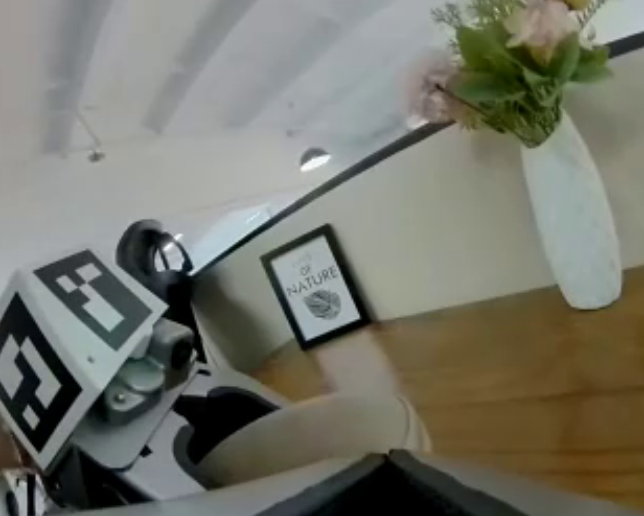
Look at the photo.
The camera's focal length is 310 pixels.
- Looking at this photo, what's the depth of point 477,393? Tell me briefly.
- The depth is 8.9 in.
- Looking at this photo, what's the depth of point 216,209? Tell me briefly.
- The depth is 204.1 in.
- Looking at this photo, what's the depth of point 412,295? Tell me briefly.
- The depth is 20.0 in.
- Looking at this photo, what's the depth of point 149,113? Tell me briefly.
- The depth is 165.3 in.
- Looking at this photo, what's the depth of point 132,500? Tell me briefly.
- The depth is 4.1 in.
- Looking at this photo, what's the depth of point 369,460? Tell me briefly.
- The depth is 3.7 in.
